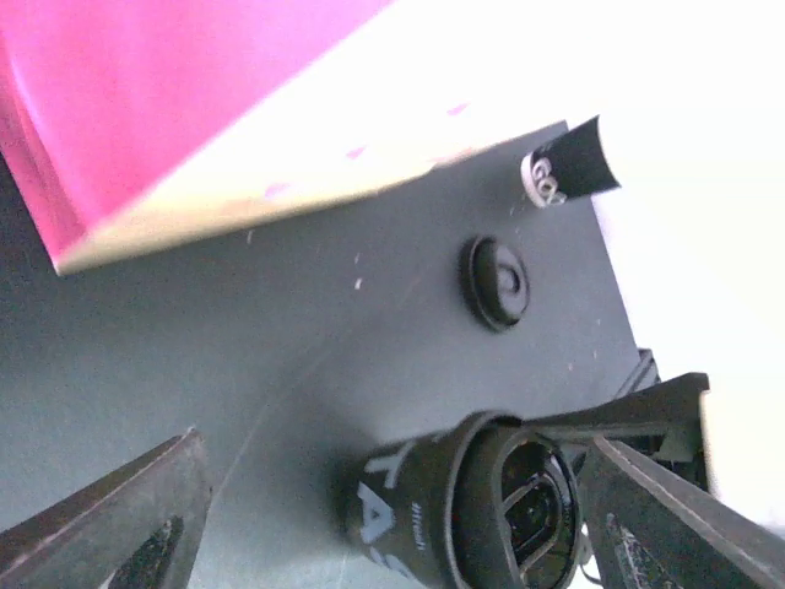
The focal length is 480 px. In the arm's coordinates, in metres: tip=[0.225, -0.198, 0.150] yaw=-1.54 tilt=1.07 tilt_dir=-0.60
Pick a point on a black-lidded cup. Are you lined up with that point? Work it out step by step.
Black-lidded cup: pixel (467, 506)
Where the gripper would land if lowered vertically: (123, 464)
Offset right in the picture ≈ 0.093 m
Offset up in the picture ≈ -0.014 m
Picture right, in the arm's axes = (cos(yaw), sin(yaw)) = (cos(-1.54), sin(-1.54)) = (0.031, -1.000)
Picture up, in the arm's axes = (-sin(yaw), cos(yaw)) = (1.000, 0.031)
Move = offset right × picture right + offset up × picture up = 0.093 × (0.031, -1.000) + (-0.014) × (1.000, 0.031) = (-0.011, -0.093) m
Goal = tip + move = (0.225, -0.198) + (-0.011, -0.093) = (0.214, -0.291) m
Length of the move = √((-0.011)² + (-0.093)²) = 0.094 m
Lined up (within 0.02 m)? 0.094 ≥ 0.02, so no
